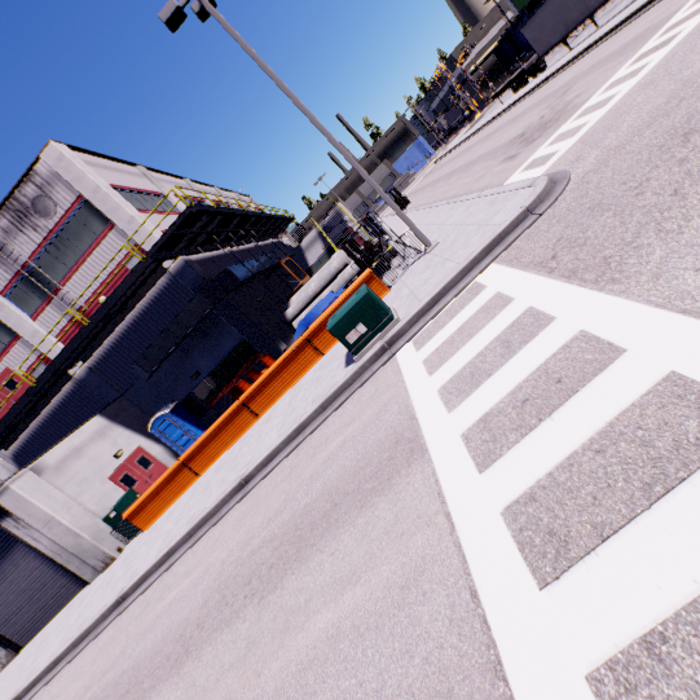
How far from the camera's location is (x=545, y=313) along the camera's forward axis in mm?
5479

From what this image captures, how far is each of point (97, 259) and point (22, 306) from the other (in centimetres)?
490

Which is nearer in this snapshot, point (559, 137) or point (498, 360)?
point (498, 360)

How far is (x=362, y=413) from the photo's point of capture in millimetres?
8152

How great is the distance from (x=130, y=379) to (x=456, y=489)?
75.7 feet

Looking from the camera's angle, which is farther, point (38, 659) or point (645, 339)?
point (38, 659)

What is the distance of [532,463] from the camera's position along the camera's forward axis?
3780 mm

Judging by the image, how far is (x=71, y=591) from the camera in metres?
17.8

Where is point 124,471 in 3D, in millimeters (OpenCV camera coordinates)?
(-10529, 5684, 20216)

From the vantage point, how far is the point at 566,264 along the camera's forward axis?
19.7ft

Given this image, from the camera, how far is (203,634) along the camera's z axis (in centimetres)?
661

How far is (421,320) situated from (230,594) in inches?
248

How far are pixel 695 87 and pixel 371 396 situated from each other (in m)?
8.17

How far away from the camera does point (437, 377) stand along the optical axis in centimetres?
668

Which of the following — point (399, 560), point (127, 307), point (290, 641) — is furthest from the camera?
point (127, 307)

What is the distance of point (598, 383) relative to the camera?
383 cm

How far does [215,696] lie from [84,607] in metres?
12.6

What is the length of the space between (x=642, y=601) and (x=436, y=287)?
7.63 metres

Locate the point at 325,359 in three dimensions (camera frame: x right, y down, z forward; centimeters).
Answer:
(-77, 28, 1369)

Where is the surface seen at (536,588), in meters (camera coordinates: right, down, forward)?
(1.33, 1.68, 2.94)

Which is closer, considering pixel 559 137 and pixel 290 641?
pixel 290 641

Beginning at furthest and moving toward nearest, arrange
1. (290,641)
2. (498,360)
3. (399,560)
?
(498,360) → (290,641) → (399,560)

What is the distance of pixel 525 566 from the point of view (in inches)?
123
